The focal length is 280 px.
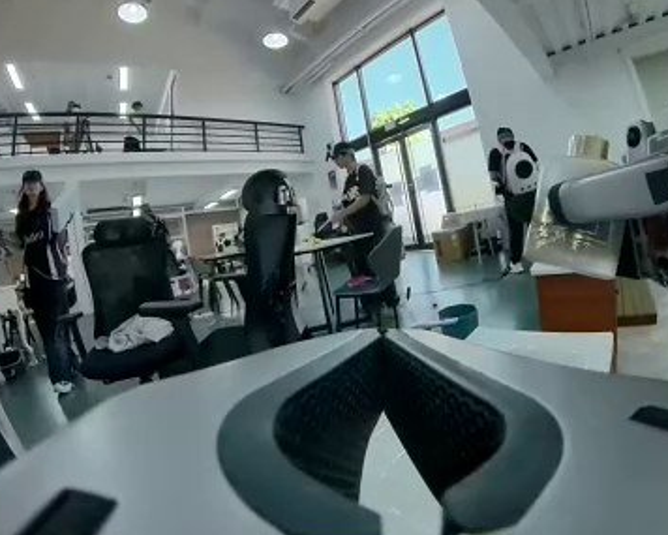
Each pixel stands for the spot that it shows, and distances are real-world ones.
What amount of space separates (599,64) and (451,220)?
9.788 feet

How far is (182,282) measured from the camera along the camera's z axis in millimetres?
5134

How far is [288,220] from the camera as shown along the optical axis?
122.0 cm

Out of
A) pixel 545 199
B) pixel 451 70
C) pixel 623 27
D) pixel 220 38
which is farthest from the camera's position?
pixel 220 38

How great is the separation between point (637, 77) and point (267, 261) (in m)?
4.22

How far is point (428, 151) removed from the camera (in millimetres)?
4465

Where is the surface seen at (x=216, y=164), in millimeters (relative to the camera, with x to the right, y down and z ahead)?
(-2420, -1958, 5367)

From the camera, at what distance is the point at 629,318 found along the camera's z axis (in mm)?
1401

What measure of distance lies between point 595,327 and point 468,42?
13.478ft

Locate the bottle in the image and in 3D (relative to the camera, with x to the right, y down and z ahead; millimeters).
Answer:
(575, 241), at (145, -8, 136)

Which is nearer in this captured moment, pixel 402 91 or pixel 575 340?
pixel 575 340

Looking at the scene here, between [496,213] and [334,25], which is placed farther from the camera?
[334,25]

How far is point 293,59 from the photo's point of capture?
564.7cm

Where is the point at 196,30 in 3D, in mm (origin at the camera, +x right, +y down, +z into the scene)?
(-3291, -4829, 4611)

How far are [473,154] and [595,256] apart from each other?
4.54 m

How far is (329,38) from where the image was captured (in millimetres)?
4499

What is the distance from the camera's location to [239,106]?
5.62 meters

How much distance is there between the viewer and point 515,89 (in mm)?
2731
